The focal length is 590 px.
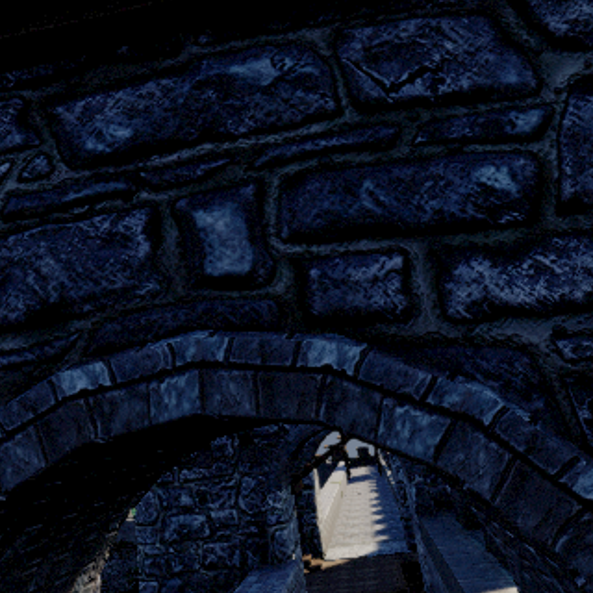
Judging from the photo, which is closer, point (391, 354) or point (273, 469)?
point (391, 354)

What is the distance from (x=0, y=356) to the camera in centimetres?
238

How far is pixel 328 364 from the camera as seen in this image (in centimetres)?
215

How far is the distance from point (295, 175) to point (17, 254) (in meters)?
1.24

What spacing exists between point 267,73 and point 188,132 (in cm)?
44

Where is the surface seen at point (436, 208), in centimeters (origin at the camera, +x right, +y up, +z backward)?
(54, 35, -232)

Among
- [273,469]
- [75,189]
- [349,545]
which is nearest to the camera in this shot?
[75,189]

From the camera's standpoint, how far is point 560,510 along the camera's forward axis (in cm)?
198

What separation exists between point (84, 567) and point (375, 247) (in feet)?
9.55

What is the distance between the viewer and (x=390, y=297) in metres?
2.27

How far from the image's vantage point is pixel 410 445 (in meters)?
2.07

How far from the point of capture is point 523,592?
12.1 feet

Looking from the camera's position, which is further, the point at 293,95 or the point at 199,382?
the point at 293,95

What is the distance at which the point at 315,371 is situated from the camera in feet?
7.04

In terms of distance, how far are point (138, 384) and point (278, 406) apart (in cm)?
53

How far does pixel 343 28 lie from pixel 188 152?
0.88 m

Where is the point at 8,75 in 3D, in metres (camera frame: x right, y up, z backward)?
(-1.39, 1.07, -2.68)

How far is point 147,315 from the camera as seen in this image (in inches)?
92.6

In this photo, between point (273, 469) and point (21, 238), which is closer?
point (21, 238)

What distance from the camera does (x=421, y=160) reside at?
2.37m

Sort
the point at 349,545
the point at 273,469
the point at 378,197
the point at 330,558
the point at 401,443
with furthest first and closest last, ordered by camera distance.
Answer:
the point at 349,545 > the point at 330,558 > the point at 273,469 > the point at 378,197 > the point at 401,443

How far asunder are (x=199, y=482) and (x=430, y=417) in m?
12.7

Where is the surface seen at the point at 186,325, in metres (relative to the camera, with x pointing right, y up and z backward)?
(-0.44, -0.11, -2.33)
